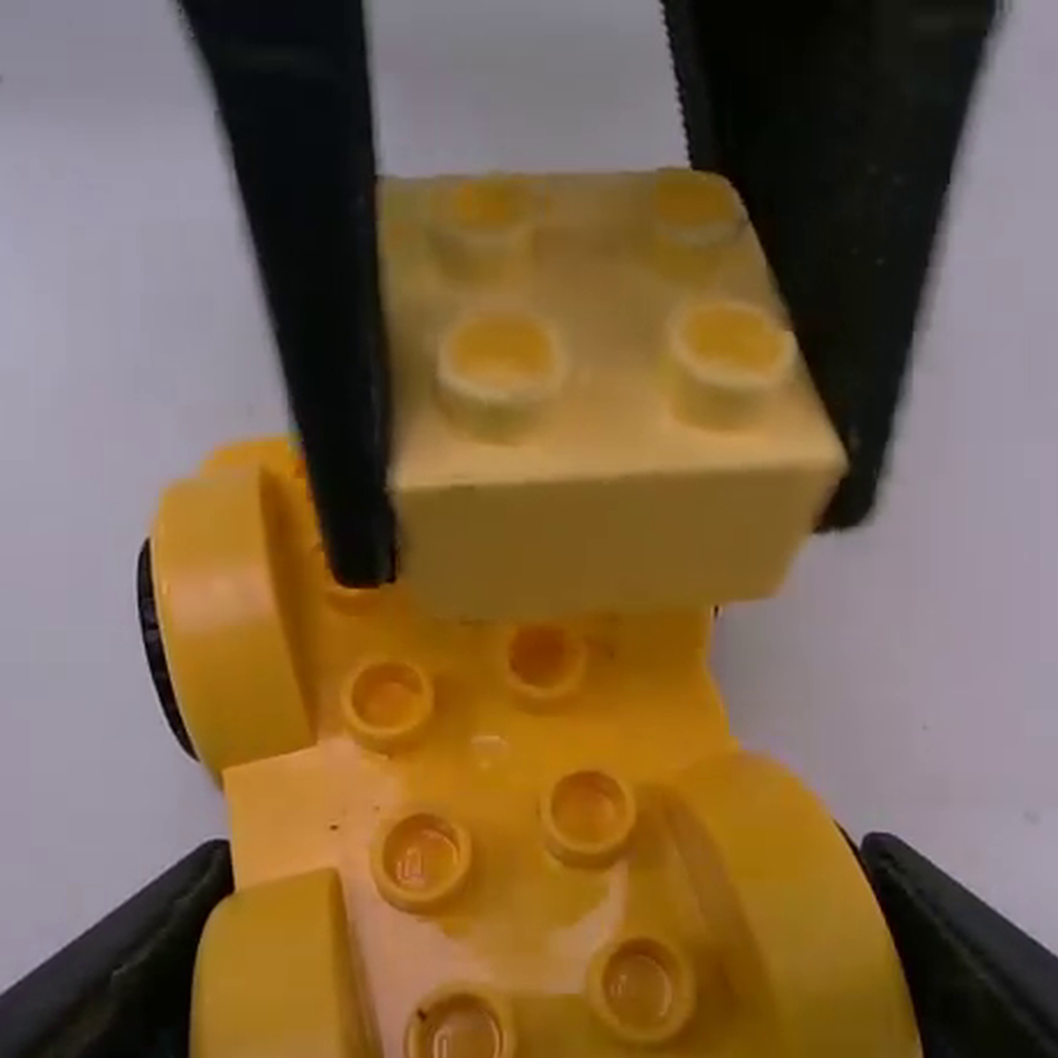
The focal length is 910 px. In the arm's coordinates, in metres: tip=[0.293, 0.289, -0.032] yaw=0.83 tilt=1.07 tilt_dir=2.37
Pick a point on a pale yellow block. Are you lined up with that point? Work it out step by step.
Pale yellow block: pixel (592, 440)
Spot straight below the gripper: (554, 893)
Error right in the image ≈ 0.001 m
Error up in the image ≈ 0.016 m
Image right, in the arm's axes = (cos(yaw), sin(yaw)) = (cos(0.83), sin(0.83)) = (0.675, 0.738)
Image up, in the arm's axes = (-sin(yaw), cos(yaw)) = (-0.738, 0.675)
Move = error right × image right + error up × image up = 0.001 × (0.675, 0.738) + 0.016 × (-0.738, 0.675) = (-0.011, 0.012) m
New position = tip + move = (0.293, 0.289) + (-0.011, 0.012) = (0.282, 0.301) m
Distance to move = √((-0.011)² + 0.012²) = 0.016 m
Lined up (within 0.02 m)? 0.016 < 0.02, so yes
